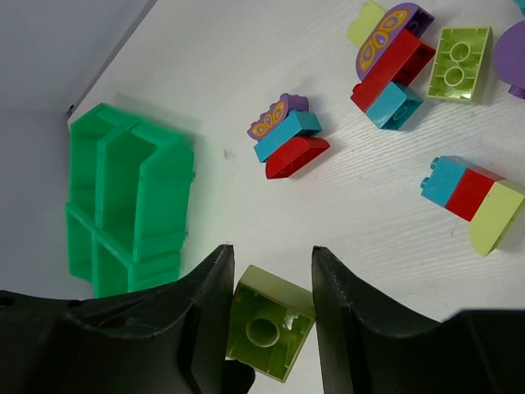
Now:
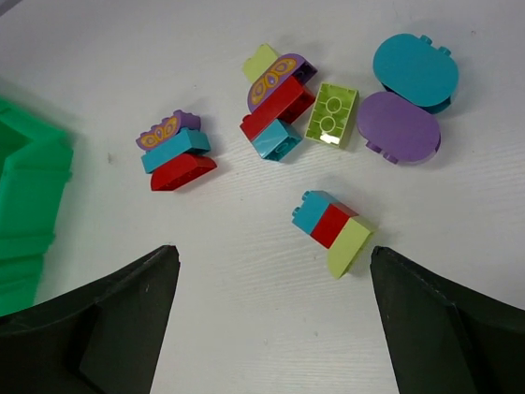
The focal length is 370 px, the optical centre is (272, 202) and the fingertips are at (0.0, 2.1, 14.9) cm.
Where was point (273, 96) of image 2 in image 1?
[385, 57]
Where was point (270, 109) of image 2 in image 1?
[383, 72]
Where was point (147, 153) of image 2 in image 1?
[259, 143]
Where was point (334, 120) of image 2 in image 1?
[463, 70]
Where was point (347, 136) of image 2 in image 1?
[481, 86]
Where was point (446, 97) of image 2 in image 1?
out of view
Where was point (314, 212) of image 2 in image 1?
[448, 181]
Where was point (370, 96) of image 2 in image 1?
[508, 31]
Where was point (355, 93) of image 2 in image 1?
[487, 31]
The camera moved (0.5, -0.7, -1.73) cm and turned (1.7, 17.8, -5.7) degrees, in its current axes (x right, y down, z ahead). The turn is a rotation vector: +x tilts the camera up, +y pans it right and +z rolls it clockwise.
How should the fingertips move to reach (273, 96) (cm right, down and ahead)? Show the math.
Same point in image 1: (385, 57)
Lens distortion: small, but the parallax is too slight for a reliable depth
Estimated depth ≈ 30.7 cm
Right of the camera = (x − centre x) × depth ÷ focal length = (273 − 272) × 30.7 ÷ 370 = 0.1 cm
Down from the camera = (y − centre y) × depth ÷ focal length = (96 − 202) × 30.7 ÷ 370 = -8.8 cm
Offset = (right, down, depth) − fingertips = (0.1, -8.8, 30.7) − (0.0, 2.1, 14.9) = (0.1, -10.9, 15.8) cm
Would closing now pinch that exact spot? no
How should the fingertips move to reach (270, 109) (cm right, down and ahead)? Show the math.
Same point in image 1: (383, 72)
Lens distortion: small
With the camera's turn undone = (383, 72) rotated by (-1.7, -17.8, 5.7) degrees = (276, 95)
Shift in y = 95 − 109 = -14 px
Pixels from centre = 95 − 202 = -107 px
Depth = (focal length × move down − pixels from centre × move ahead) ÷ shift = (370 × (-0.7) − (-107) × (-1.73)) ÷ (-14) = (-259 − 185.11) ÷ (-14) = -444.11 ÷ (-14) = 31.7 cm
Right of the camera = (x − centre x) × depth ÷ focal length = (270 − 272) × 31.7 ÷ 370 = -0.2 cm
Down from the camera = (y − centre y) × depth ÷ focal length = (109 − 202) × 31.7 ÷ 370 = -8.0 cm
Offset = (right, down, depth) − fingertips = (-0.2, -8.0, 31.7) − (0.0, 2.1, 14.9) = (-0.2, -10.1, 16.8) cm
Would closing now pinch that exact spot? no
